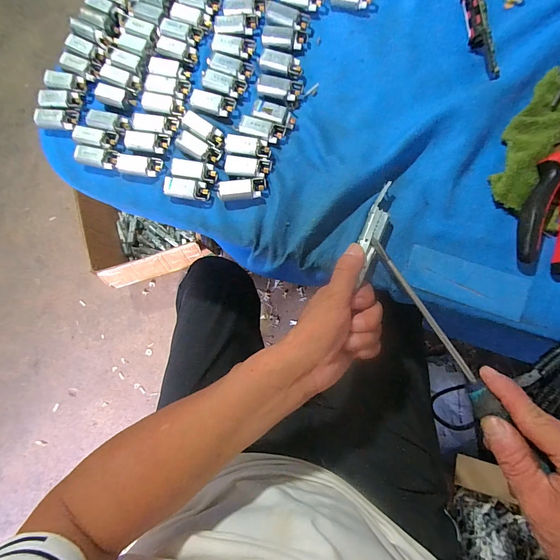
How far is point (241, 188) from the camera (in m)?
0.30
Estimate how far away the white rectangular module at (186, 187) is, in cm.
31.3
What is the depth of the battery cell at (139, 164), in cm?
31.8
